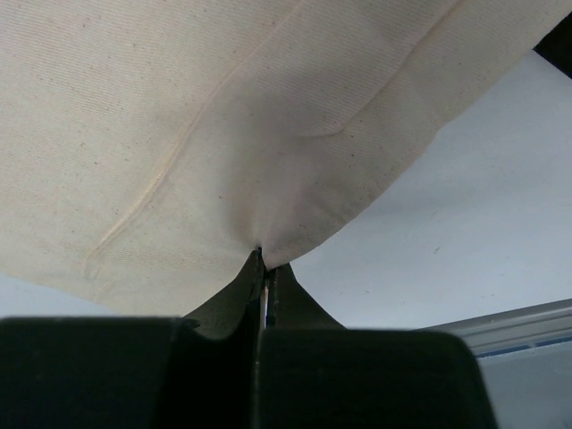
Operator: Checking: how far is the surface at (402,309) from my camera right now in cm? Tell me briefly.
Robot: It's roughly 28.2 centimetres from the lens.
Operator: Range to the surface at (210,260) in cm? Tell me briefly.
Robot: That's 20.2 centimetres.
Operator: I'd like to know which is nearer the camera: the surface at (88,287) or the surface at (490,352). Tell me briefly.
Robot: It's the surface at (88,287).
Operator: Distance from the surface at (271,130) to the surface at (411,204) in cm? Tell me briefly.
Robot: Somewhere around 9.5 centimetres.
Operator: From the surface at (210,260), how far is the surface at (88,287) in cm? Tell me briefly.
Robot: roughly 9.1 centimetres
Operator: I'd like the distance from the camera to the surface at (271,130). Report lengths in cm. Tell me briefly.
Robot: The surface at (271,130) sits about 15.8 centimetres away.
